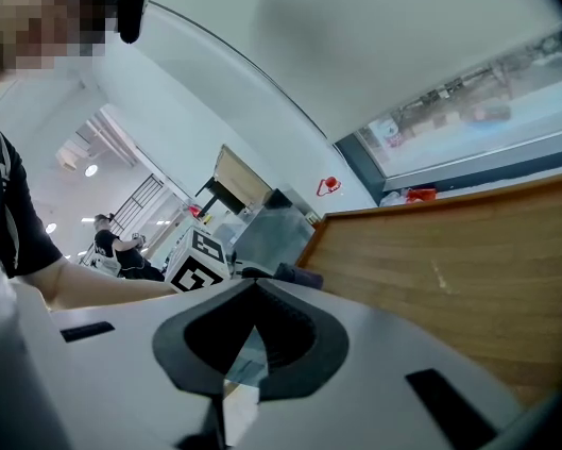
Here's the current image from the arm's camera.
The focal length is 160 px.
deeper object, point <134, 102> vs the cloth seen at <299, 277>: point <134, 102>
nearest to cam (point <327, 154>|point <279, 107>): point <279, 107>
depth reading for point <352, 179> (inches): 23
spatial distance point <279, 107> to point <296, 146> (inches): 5
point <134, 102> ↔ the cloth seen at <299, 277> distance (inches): 49
